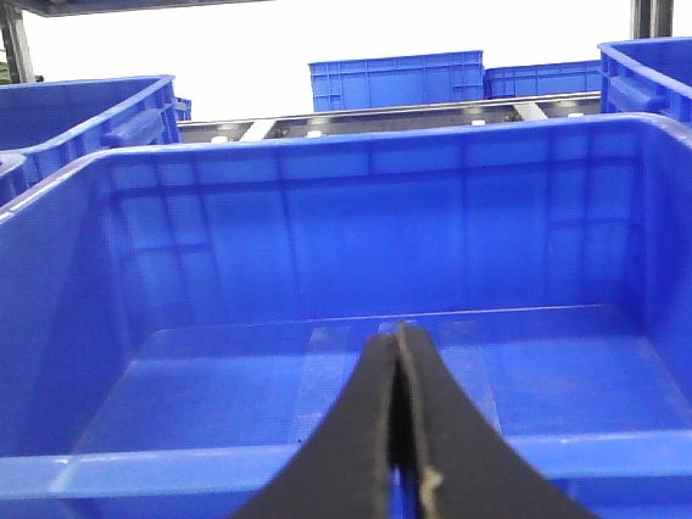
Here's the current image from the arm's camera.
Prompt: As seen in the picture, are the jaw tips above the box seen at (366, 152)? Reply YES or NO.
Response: NO.

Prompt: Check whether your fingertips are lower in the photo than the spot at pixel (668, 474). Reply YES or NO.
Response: NO.

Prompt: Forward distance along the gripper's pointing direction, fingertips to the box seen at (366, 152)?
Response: Approx. 33.7 centimeters.

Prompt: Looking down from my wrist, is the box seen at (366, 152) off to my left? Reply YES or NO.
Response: YES.

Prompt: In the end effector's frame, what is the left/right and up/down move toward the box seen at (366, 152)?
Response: Left by 2.0 centimeters; down by 4.4 centimeters.

